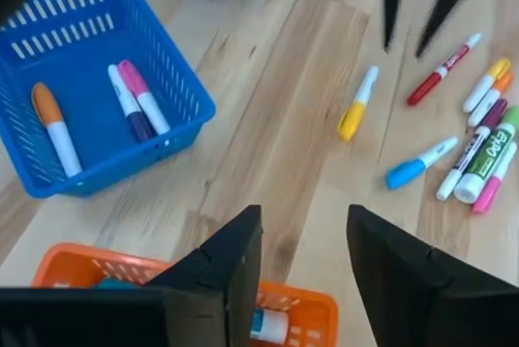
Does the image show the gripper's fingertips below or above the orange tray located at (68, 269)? Above
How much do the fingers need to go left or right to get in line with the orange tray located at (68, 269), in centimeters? 11.9 cm left
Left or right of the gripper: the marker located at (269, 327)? Left
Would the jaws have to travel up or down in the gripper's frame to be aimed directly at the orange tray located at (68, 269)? Down
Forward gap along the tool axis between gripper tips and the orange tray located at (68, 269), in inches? 1.9 in
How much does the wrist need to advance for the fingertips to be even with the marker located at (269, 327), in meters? 0.055 m
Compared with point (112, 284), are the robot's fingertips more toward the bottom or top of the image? Top
